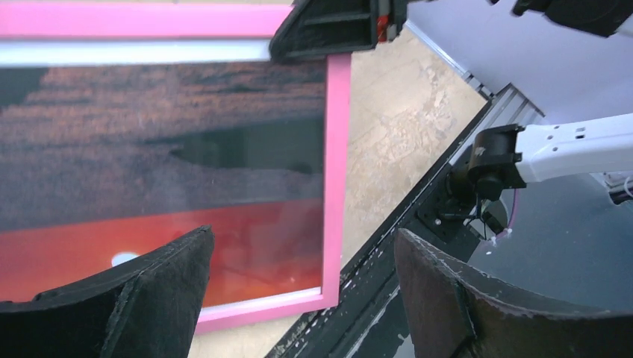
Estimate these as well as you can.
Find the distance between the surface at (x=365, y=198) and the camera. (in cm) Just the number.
50.8
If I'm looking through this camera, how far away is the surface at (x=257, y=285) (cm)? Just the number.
35.4
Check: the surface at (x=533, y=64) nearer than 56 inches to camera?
yep
